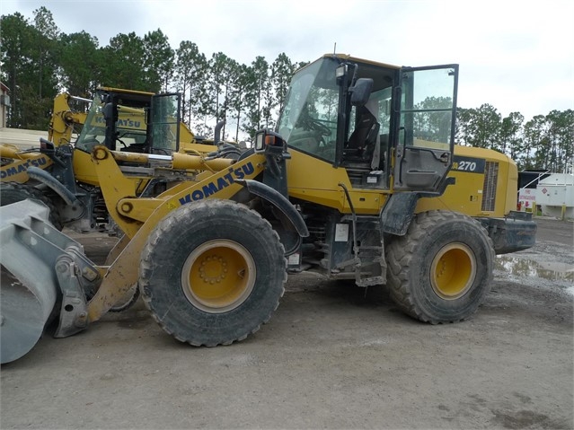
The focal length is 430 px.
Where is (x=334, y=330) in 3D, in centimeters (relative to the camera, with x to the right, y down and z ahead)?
(47, 115, 432)

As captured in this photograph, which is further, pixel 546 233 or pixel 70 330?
pixel 546 233

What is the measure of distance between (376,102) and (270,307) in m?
2.77

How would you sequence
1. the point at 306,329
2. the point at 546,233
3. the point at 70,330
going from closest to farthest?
1. the point at 70,330
2. the point at 306,329
3. the point at 546,233

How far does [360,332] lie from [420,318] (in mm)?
742

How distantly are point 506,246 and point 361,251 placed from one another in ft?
7.43

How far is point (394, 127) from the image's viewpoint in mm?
4781

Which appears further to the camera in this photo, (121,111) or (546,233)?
(546,233)

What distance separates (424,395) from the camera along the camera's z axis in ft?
9.95

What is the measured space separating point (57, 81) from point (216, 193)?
3670 centimetres

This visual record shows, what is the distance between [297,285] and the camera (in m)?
6.23

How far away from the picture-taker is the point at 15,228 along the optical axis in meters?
3.27

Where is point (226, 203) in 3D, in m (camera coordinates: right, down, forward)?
(-0.52, -0.10, 3.72)

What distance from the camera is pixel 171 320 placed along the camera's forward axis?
3449 mm

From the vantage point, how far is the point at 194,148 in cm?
956

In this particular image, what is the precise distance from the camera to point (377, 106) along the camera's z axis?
5074 millimetres

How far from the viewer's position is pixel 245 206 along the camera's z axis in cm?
382

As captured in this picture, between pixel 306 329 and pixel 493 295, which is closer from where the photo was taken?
pixel 306 329

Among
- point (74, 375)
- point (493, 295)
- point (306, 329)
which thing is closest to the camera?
point (74, 375)

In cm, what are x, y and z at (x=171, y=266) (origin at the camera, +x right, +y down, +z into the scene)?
(-93, 41, 347)

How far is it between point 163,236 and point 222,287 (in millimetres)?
728

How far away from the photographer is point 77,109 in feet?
30.0

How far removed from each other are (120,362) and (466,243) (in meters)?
3.66
